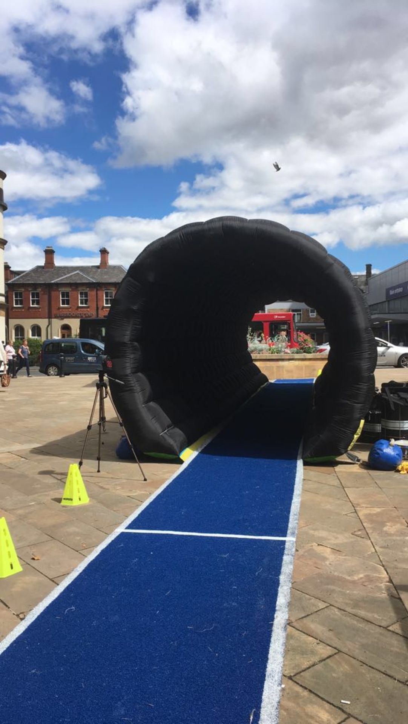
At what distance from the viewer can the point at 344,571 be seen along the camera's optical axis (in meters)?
4.61

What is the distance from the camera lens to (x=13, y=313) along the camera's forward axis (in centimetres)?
5875

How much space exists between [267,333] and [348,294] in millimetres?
22690

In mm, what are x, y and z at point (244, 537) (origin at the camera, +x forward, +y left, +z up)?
(5379, -409, -1756)

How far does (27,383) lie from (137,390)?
19.1 m

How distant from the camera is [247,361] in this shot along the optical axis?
1992cm

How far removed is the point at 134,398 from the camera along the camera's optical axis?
327 inches

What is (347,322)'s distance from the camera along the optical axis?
25.6 ft

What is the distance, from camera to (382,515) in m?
5.99

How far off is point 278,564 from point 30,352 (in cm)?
5046

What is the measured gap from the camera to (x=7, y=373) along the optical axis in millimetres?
23484

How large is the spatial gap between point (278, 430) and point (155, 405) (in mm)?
3604

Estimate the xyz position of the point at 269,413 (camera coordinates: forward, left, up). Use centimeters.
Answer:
(1369, -167, -130)

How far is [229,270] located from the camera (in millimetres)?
10750

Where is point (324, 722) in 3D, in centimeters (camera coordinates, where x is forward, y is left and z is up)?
(282, -63, -189)

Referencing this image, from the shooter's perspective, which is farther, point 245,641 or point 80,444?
point 80,444

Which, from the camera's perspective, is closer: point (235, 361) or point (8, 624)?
point (8, 624)

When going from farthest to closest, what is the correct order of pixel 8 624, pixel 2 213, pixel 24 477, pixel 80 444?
pixel 2 213, pixel 80 444, pixel 24 477, pixel 8 624

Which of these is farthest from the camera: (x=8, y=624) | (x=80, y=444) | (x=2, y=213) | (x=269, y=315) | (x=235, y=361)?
(x=2, y=213)

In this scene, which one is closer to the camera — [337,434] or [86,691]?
[86,691]

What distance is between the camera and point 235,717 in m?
2.88

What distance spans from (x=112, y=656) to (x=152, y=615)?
52cm

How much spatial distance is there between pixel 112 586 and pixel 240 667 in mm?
1451
